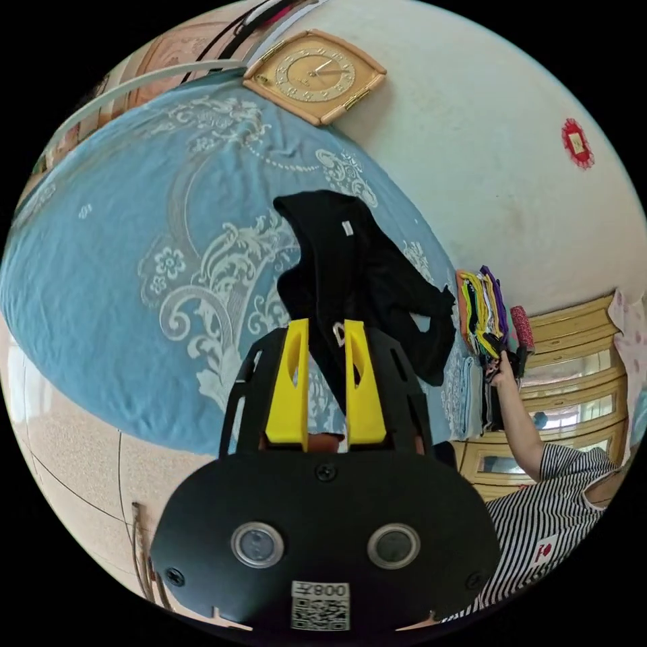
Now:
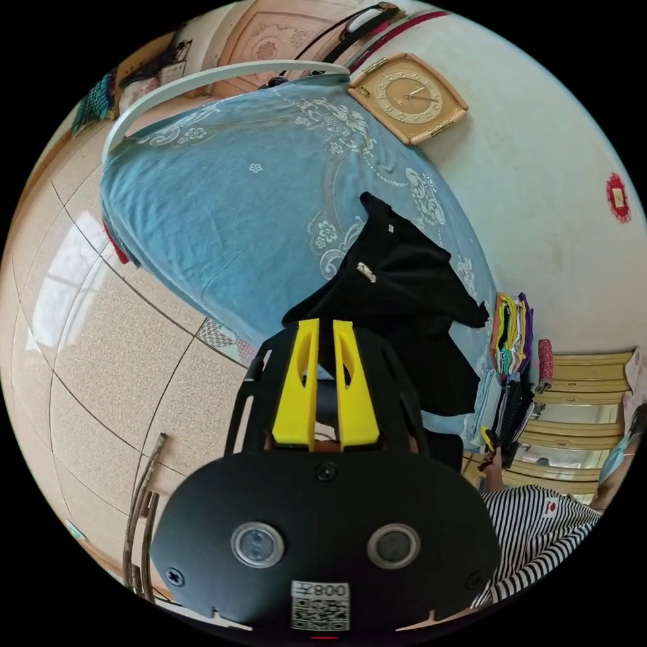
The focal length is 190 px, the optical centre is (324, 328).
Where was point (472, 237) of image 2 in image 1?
[416, 217]
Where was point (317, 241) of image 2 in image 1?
[152, 285]
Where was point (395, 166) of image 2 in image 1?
[298, 149]
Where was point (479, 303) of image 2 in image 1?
[441, 288]
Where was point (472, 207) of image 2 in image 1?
[411, 184]
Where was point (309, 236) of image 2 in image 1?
[139, 281]
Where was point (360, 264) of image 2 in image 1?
moved
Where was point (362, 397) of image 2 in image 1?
moved
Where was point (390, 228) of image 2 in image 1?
moved
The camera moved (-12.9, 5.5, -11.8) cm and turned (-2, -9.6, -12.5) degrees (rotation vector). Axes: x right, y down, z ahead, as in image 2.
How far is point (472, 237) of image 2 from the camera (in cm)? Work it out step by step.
Match in image 1: (416, 217)
Lens distortion: too large to triangulate
Estimated depth ≈ 69.2 cm
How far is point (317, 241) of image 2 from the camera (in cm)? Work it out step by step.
Match in image 1: (152, 285)
Lens distortion: too large to triangulate
Estimated depth ≈ 28.9 cm
